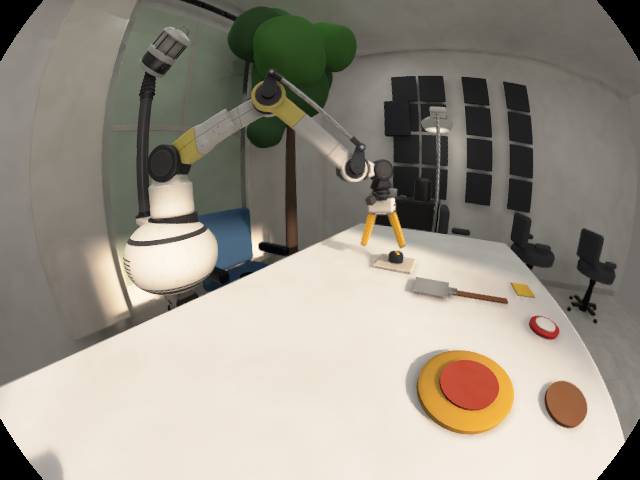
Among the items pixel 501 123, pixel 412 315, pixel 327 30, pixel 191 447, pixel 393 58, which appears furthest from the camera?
pixel 393 58

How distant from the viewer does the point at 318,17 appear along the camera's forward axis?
1491 millimetres

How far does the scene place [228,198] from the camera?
5.601ft

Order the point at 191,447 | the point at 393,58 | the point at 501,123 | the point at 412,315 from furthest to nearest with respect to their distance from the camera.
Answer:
the point at 393,58, the point at 501,123, the point at 412,315, the point at 191,447

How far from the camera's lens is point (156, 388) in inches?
8.31

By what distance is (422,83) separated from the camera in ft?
6.542

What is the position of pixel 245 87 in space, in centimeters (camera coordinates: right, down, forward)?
(-70.4, -144.1, 165.8)

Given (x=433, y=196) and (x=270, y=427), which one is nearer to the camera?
(x=270, y=427)

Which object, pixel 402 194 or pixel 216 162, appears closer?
pixel 216 162

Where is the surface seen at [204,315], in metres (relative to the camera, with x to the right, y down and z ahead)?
(-0.252, 0.164, 0.417)

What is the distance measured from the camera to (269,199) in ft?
6.790

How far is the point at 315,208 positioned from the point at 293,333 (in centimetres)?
274.6

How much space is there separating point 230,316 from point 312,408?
272 mm

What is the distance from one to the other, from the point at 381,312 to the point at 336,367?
0.186 m

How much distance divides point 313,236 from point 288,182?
1625 mm

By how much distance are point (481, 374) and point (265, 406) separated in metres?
0.315

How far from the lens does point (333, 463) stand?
14.9 cm

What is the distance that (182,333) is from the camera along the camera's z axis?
348 mm

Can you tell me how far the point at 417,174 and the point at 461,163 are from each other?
57.4 cm

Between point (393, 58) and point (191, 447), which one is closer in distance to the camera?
point (191, 447)

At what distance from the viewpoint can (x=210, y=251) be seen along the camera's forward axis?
23.78 inches

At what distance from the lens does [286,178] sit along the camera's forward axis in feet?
5.064

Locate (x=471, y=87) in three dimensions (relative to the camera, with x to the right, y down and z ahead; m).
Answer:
(1.763, -1.775, 1.700)
